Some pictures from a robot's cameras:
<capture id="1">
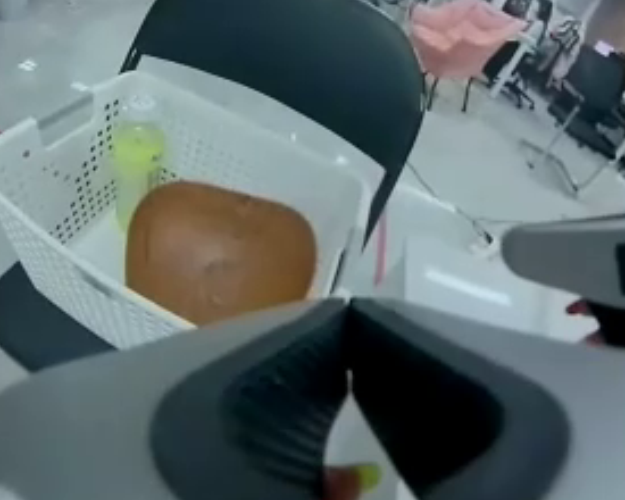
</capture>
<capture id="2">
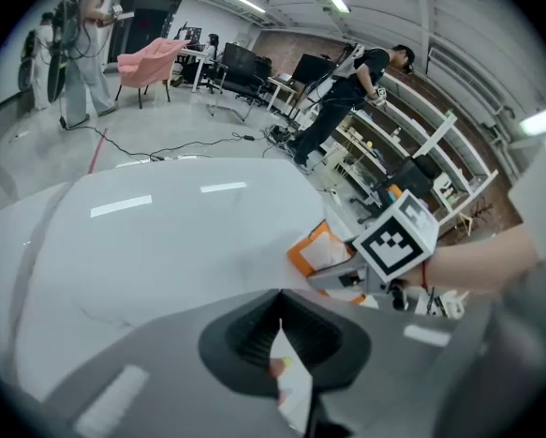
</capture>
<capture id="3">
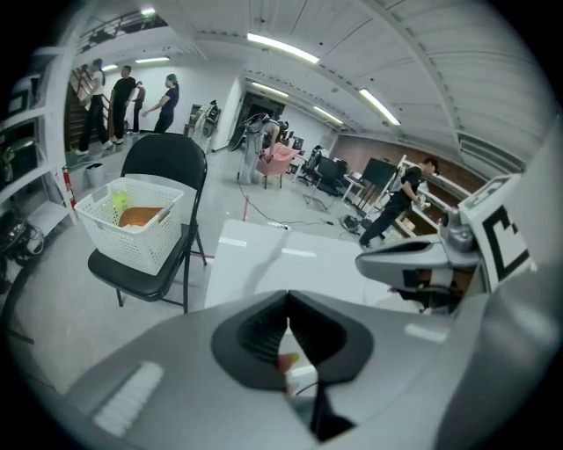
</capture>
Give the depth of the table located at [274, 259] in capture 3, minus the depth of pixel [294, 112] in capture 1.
121 mm
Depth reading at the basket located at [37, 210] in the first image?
341 mm
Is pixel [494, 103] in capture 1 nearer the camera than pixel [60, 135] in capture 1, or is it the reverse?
pixel [60, 135] in capture 1
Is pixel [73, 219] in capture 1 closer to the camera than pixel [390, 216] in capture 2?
no
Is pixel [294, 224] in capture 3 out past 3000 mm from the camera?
no
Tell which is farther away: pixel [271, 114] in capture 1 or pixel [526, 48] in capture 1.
pixel [526, 48] in capture 1
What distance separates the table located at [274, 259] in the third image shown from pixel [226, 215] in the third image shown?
1048 mm
